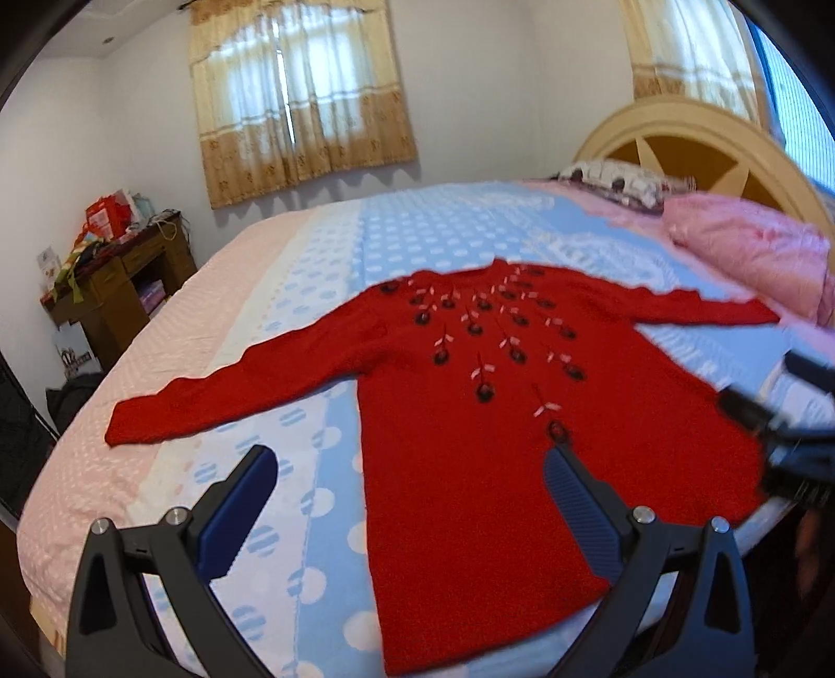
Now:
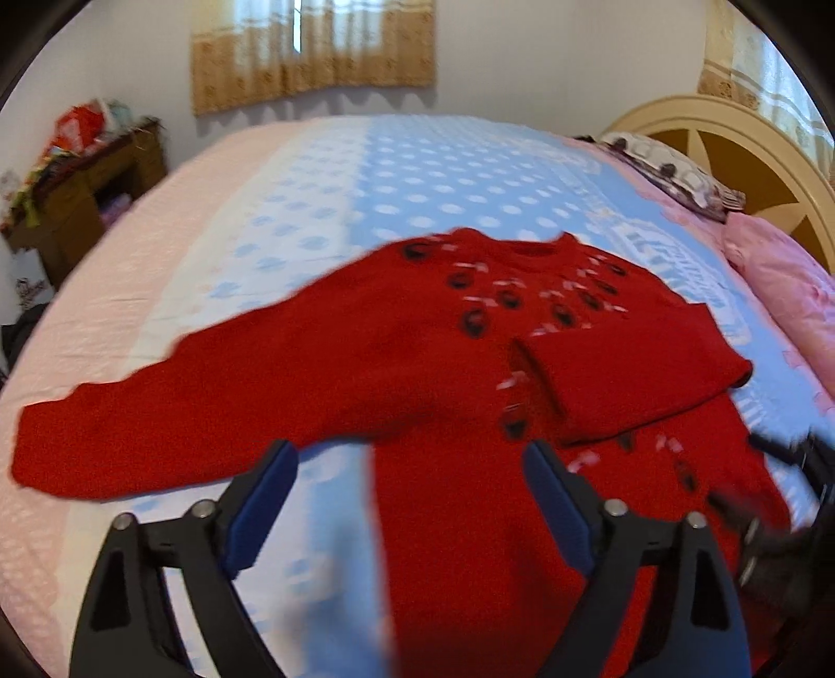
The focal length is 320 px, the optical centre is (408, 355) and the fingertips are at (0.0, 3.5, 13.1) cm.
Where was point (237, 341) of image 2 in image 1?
[283, 346]
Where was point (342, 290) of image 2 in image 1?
[343, 315]
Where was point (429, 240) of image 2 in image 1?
[397, 281]
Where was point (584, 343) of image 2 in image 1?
[500, 318]
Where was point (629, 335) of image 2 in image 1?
[537, 307]
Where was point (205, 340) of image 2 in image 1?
[262, 348]
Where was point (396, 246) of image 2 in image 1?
[376, 287]
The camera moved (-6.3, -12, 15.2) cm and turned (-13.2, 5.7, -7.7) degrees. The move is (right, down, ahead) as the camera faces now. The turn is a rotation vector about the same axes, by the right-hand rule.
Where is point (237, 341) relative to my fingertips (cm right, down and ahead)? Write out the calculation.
Match in image 1: (283, 346)
Lens distortion: large, but it has little effect on this depth
Corrected for the turn = (283, 346) rotated by (13.2, -5.7, 7.7) degrees = (246, 248)
Parallax in y = 248 - 341 = -93 px
Pixels from centre = 248 - 355 = -107 px
Depth = (focal length × move down - pixels from centre × move ahead) / parallax = (320 × (-12) - (-107) × 15.2) / (-93) = (-3840 - (-1626.4)) / (-93) = -2213.6 / (-93) = 23.8 cm
Right of the camera ≈ -14.2 cm
Down from the camera ≈ -1.1 cm
From the fingertips = (right, down, depth) - fingertips = (-14.2, -1.1, 23.8) - (0.0, 3.5, 13.1) = (-14.2, -4.6, 10.7) cm
Between the fingers? no
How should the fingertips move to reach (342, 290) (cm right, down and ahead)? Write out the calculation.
Match in image 1: (343, 315)
Lens distortion: small
Corrected for the turn = (343, 315) rotated by (13.2, -5.7, 7.7) degrees = (316, 223)
Parallax in y = 223 - 290 = -67 px
Pixels from centre = 223 - 355 = -132 px
Depth = (focal length × move down - pixels from centre × move ahead) / parallax = (320 × (-12) - (-132) × 15.2) / (-67) = (-3840 - (-2006.4)) / (-67) = -1833.6 / (-67) = 27.4 cm
Right of the camera ≈ -5.8 cm
Down from the camera ≈ -5.8 cm
From the fingertips = (right, down, depth) - fingertips = (-5.8, -5.8, 27.4) - (0.0, 3.5, 13.1) = (-5.8, -9.3, 14.3) cm
Between the fingers? no
